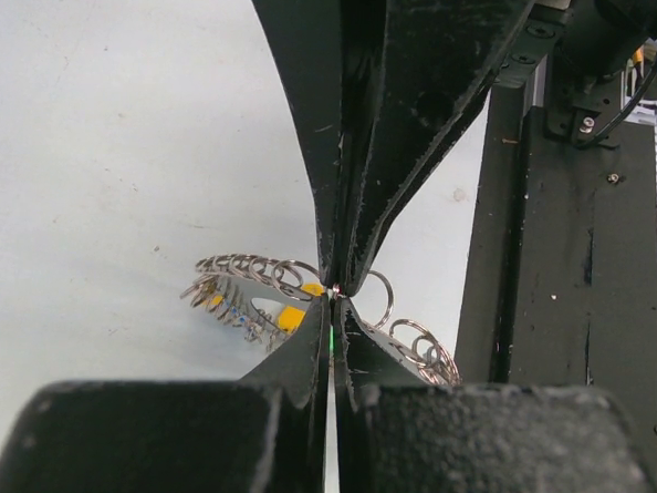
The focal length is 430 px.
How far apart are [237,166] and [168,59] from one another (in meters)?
0.137

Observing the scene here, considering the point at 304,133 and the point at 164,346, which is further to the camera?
the point at 164,346

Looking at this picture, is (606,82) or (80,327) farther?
(606,82)

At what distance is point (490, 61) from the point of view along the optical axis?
8.1cm

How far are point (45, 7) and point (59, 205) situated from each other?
22.0 cm

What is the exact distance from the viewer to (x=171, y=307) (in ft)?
1.102

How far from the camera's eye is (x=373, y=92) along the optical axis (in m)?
0.099

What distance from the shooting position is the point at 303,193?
1.215 ft

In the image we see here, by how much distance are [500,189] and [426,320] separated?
0.143 m

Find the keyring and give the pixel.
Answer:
(248, 271)

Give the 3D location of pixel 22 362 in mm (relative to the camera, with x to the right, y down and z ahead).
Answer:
(-226, 86, 318)

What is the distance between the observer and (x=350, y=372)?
8.3cm

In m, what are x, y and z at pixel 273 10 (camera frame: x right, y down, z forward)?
(-0.011, -0.047, 0.086)

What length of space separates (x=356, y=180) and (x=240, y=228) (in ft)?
0.837

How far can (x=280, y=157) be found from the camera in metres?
0.383

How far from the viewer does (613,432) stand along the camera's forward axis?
0.032 m

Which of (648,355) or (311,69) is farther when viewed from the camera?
(648,355)

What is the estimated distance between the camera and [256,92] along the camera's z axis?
0.407m
